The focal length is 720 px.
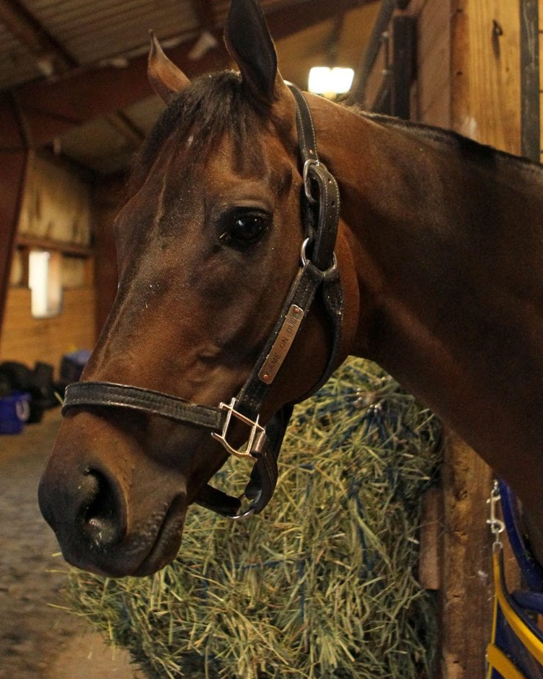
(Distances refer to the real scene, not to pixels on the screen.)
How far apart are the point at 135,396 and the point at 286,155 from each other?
18.5 inches

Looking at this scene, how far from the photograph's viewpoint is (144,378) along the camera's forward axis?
105cm

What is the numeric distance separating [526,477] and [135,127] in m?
11.1

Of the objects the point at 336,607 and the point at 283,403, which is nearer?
the point at 283,403

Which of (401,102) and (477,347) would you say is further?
(401,102)

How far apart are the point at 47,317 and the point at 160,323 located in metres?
10.9

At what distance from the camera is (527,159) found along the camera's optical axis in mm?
1341

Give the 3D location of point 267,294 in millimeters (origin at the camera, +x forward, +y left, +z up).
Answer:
(1137, 7, 72)

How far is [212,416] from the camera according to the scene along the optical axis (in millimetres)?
1087

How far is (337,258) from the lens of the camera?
1206 millimetres

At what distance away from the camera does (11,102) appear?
8254 mm

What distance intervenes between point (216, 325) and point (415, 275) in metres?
0.41

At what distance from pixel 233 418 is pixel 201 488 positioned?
0.16 meters

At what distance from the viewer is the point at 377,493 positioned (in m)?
1.85

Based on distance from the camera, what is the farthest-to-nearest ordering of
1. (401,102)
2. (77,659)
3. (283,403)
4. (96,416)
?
1. (77,659)
2. (401,102)
3. (283,403)
4. (96,416)

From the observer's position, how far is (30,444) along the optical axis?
8.06m

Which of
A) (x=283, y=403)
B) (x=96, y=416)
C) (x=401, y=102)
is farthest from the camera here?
(x=401, y=102)

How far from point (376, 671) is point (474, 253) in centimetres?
112

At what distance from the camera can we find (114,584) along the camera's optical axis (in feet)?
6.70

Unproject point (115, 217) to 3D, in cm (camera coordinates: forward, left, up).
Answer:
(125, 27, 21)

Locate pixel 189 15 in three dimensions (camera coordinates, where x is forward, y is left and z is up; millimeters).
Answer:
(7434, 849, 3340)

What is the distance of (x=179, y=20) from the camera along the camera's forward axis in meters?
7.48
